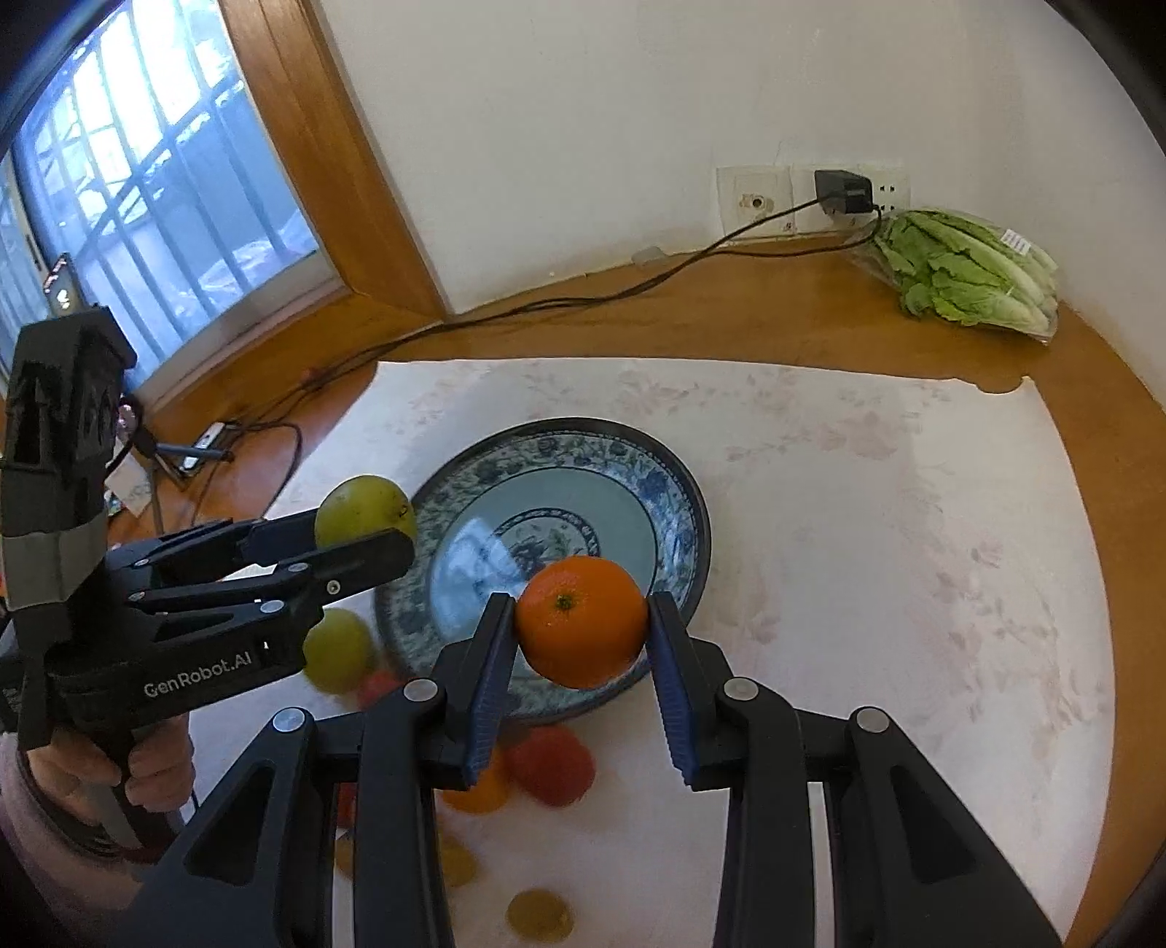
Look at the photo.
**With the gripper camera view in mind, would the round orange fruit at (581, 617) be narrower than 0.06 m? True or false?**
True.

**camera-relative depth of the round orange fruit at (581, 617) versus the blue patterned plate at (536, 495): farther or closer?**
Closer.

**to bring the blue patterned plate at (536, 495) to the red fruit at (552, 765), closer to camera or farther from camera?**
Closer.

**To get the red fruit at (552, 765) to the round orange fruit at (581, 617), which way does it have to go in the frame: down or up?**
Up.

**In the image, is the blue patterned plate at (536, 495) up or down from the red fruit at (552, 765)?**
Up.

